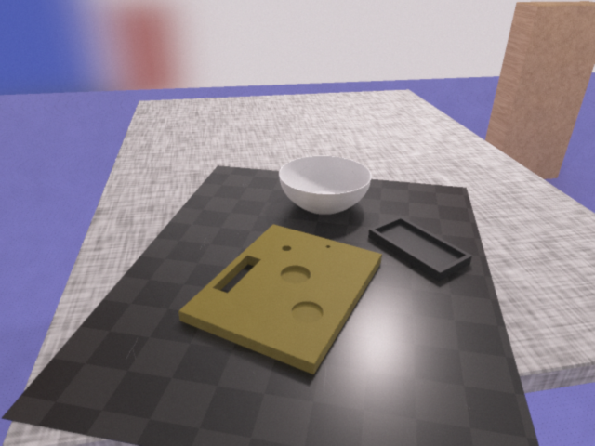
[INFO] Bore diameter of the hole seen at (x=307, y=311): 1.2 inches
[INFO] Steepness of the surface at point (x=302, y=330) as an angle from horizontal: 0 degrees
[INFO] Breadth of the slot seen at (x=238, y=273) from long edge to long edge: 0.8 inches
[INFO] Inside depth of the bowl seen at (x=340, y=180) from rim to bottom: 1.8 inches
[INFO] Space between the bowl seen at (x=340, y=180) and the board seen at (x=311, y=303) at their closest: 1.8 inches
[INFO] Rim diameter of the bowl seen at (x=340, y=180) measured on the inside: 5.0 inches
